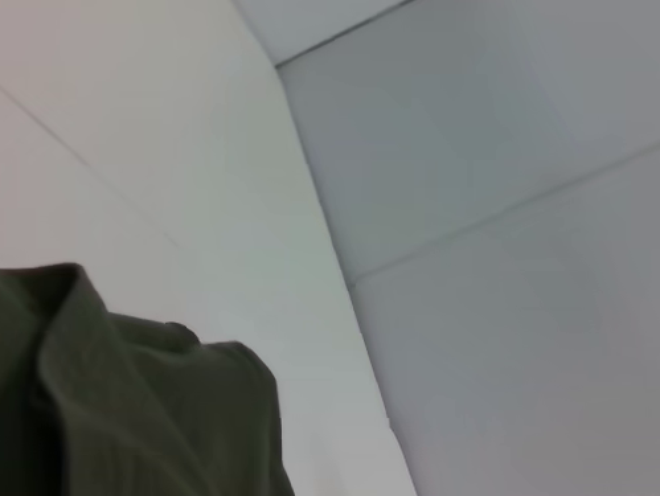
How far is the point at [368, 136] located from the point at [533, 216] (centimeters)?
25.0
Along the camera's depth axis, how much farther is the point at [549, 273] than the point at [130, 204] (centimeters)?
44.9
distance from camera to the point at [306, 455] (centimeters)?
56.4
